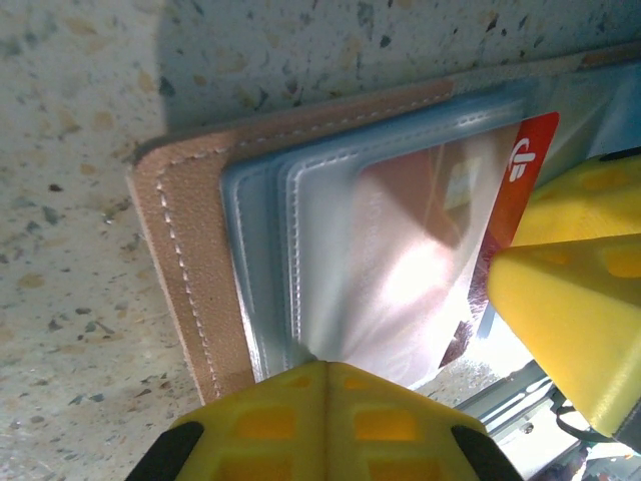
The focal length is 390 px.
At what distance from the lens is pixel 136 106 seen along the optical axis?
0.052 metres

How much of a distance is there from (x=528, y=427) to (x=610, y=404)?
32.4 centimetres

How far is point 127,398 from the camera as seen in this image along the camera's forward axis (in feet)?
0.264

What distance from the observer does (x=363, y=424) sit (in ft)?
0.232

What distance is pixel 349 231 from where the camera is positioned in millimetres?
74

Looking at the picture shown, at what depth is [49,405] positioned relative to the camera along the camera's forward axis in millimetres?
72

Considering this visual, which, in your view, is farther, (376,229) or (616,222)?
(616,222)

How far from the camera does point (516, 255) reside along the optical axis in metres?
0.092

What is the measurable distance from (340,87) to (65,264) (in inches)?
2.05

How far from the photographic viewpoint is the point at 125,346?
0.073 meters

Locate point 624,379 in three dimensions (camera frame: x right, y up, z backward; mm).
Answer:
(57, -26, -72)

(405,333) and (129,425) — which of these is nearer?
(129,425)

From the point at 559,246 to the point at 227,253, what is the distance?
0.241 feet

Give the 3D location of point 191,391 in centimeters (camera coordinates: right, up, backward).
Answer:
(-3.0, -3.5, -9.0)

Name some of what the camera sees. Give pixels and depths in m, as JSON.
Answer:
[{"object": "tan-brown card holder", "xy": [190, 261], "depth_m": 0.065}, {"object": "red credit card", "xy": [536, 160], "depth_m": 0.095}]

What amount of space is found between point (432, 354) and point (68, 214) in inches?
4.33

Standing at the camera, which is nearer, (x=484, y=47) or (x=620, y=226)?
(x=484, y=47)

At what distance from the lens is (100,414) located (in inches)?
3.12
